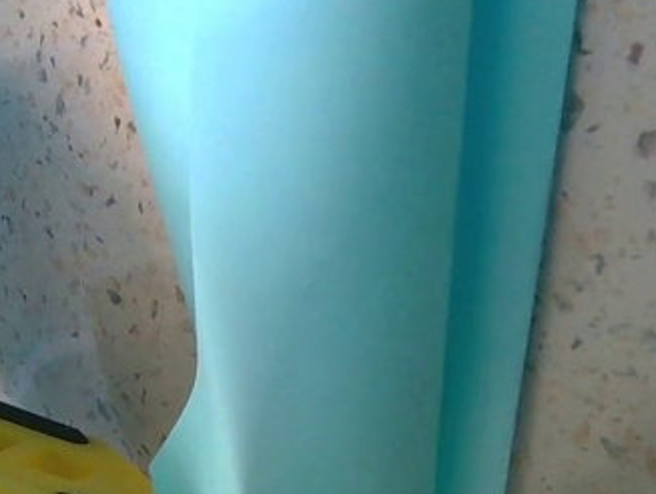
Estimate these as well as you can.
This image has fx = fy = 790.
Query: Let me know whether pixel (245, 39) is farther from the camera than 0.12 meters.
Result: Nope.
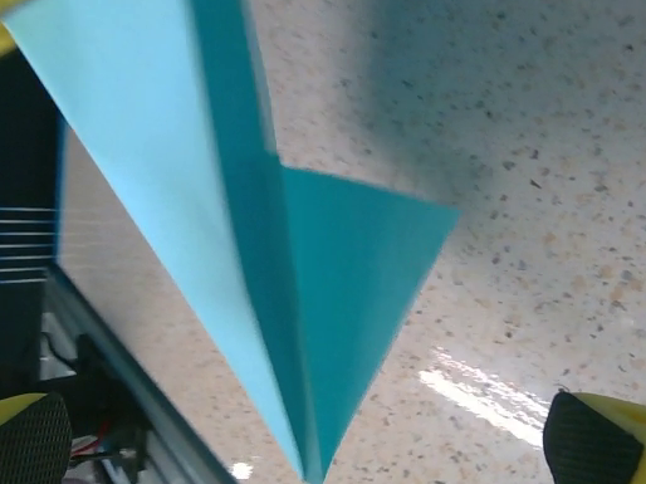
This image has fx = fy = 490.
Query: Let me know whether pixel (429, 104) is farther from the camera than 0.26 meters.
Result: Nope.
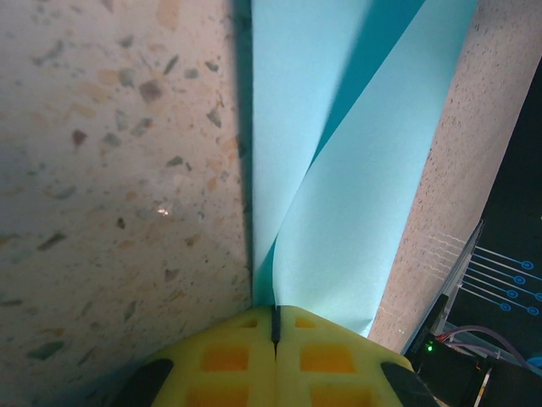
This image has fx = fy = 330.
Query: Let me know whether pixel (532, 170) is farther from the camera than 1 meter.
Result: Nope.
